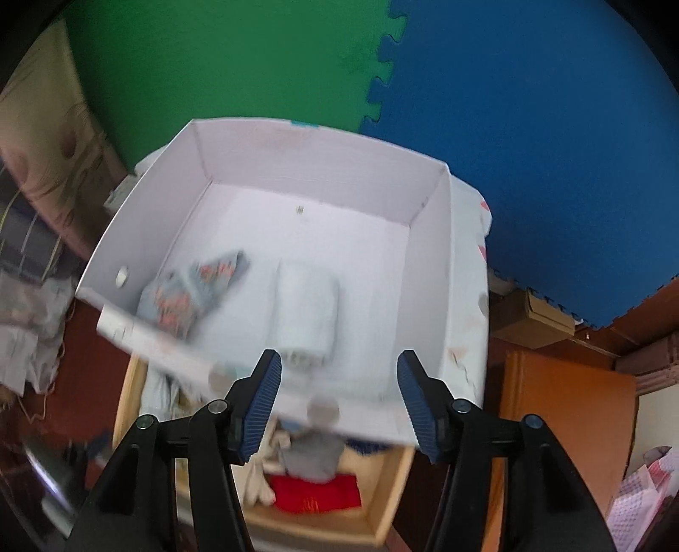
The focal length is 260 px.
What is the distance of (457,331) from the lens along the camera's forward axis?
0.924 feet

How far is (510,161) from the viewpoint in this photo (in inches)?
12.52

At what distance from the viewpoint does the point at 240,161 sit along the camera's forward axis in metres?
0.283

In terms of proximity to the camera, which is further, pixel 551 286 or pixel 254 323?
pixel 551 286

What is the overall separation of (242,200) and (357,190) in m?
0.151

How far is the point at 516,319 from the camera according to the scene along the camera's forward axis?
2.038ft

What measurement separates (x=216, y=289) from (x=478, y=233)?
355 millimetres

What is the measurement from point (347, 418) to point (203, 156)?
1.167 ft

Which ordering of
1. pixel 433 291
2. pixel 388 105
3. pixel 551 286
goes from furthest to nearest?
pixel 551 286
pixel 388 105
pixel 433 291

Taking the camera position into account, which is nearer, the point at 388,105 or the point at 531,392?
the point at 531,392

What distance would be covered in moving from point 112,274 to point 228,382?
0.162 m

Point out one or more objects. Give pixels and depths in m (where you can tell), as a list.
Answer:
- wooden cabinet (564, 425)
- white box (424, 238): 0.260 m

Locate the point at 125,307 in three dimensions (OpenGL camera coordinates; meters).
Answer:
(-0.226, -0.021, -0.212)

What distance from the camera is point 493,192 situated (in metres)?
0.387

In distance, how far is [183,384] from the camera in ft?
1.047

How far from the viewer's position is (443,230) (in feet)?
0.698

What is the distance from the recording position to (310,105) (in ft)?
1.143

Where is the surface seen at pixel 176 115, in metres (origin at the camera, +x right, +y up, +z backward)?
(-0.331, 0.354, -0.374)
